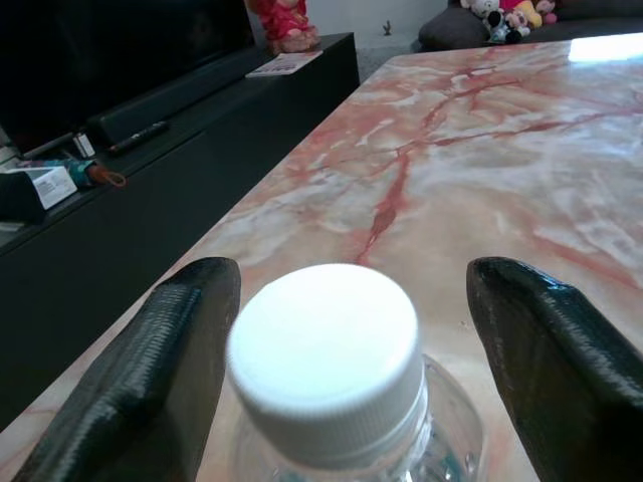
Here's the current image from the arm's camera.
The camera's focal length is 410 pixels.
What's the range from the camera to the point at (x=402, y=412)? Round it. Tell me briefly. -> 6 cm or so.
For this image, determine the depth of the point at (x=434, y=96). Round it. Tell me briefly. -> Estimated at 51 cm.
In terms of distance from the camera, does the point at (x=98, y=154) exceed the point at (x=562, y=213)? -> yes
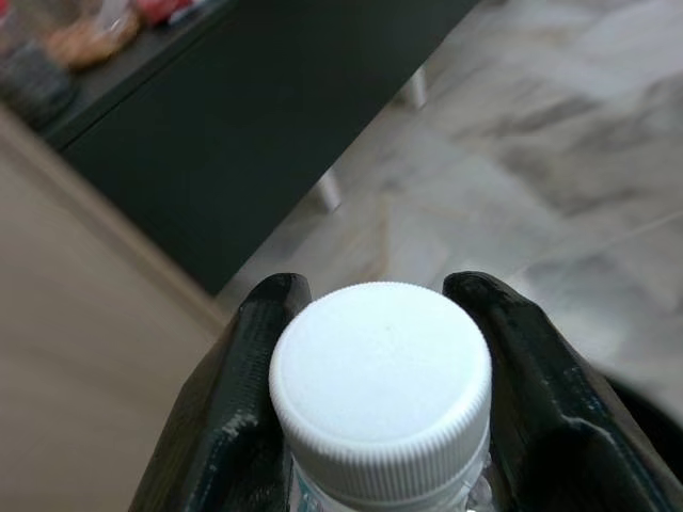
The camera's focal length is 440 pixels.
What's the range from the camera to the white ribbed screw cap seen at (x=381, y=378)? Round it. Tell me briefly. -> 6 cm or so.
For this image, determine the depth of the point at (x=651, y=191). Round it. Tell me briefly. -> Estimated at 86 cm.
In terms of distance from the camera, does the point at (x=644, y=223) exceed the point at (x=120, y=312)? -> yes
